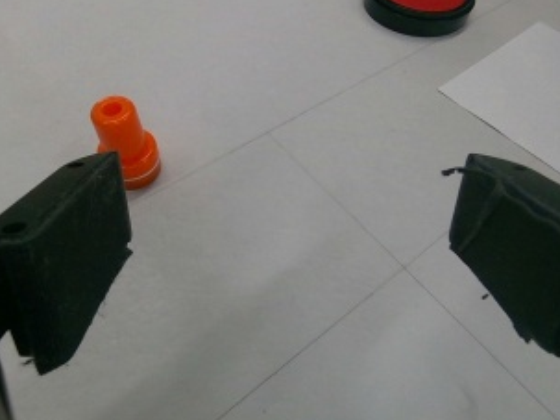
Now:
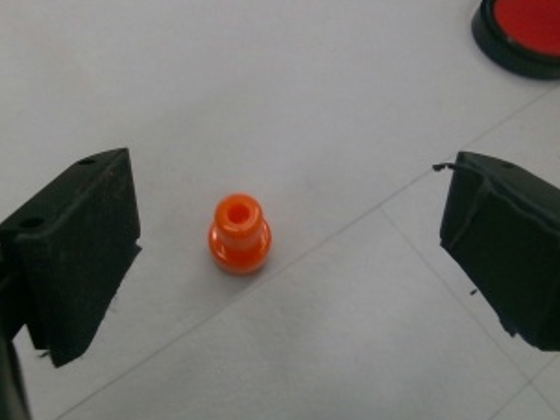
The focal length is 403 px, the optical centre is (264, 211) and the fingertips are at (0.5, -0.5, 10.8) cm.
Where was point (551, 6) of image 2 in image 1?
out of view
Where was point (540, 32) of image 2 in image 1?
out of view
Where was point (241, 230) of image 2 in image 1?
[114, 121]
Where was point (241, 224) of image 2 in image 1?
[114, 116]
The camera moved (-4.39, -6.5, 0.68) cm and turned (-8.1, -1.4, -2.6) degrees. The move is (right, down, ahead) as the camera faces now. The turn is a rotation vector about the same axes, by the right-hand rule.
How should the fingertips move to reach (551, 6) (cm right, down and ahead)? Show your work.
In image 1: out of view, so can't triangulate
Depth: about 23.0 cm
Right of the camera: about 16.6 cm
Down from the camera: about -11.8 cm
Offset = (right, down, depth) - fingertips = (16.6, -11.8, 23.0) - (0.5, -0.5, 10.8) = (16.1, -11.3, 12.2) cm
Between the fingers? no
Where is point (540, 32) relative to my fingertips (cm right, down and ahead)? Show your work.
In image 1: out of view, so can't triangulate
Depth: about 22.2 cm
Right of the camera: about 15.4 cm
Down from the camera: about -10.0 cm
Offset = (right, down, depth) - fingertips = (15.4, -10.0, 22.2) - (0.5, -0.5, 10.8) = (14.9, -9.5, 11.4) cm
Between the fingers? no
